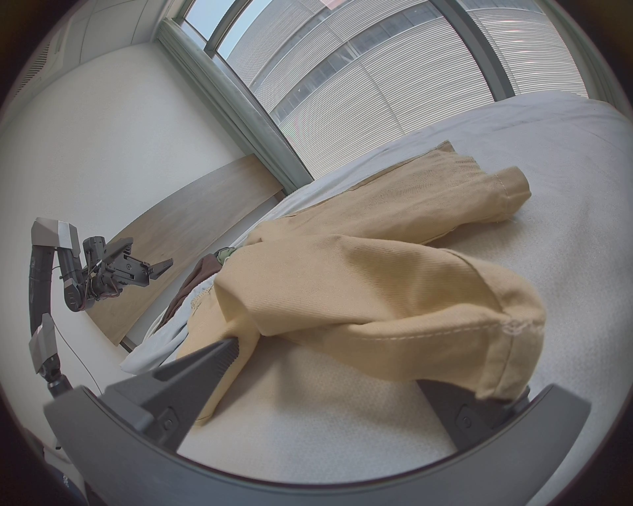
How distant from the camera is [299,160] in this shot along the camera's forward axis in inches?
47.43

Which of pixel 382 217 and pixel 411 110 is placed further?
pixel 411 110

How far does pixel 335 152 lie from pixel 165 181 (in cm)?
114.4

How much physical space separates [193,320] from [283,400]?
26.1 centimetres

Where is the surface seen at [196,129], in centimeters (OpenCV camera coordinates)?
(-92.0, -95.5, 96.6)

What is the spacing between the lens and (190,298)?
1.136 feet

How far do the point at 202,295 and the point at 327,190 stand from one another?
0.439 meters

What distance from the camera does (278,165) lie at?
3.947ft

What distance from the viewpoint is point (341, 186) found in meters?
0.428

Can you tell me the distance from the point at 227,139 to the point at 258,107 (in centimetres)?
36.6

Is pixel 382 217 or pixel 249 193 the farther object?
pixel 249 193

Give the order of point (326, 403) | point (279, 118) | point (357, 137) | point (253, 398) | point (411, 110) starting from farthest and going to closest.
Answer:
point (279, 118) → point (357, 137) → point (411, 110) → point (253, 398) → point (326, 403)

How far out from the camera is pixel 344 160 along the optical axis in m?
1.097

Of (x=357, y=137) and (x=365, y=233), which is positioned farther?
(x=357, y=137)

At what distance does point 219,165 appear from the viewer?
3.575ft

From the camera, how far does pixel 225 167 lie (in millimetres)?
1045

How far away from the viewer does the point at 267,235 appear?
25.0cm

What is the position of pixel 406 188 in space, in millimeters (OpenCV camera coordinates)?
(86, -62, 146)

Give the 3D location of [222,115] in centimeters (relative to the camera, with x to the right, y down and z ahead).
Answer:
(-74.6, -110.5, 102.7)

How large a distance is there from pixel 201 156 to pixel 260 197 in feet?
1.804

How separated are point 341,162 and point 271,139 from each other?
527mm

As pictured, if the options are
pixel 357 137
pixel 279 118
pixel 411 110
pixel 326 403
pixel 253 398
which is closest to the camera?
pixel 326 403

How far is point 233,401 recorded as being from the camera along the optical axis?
0.090 m
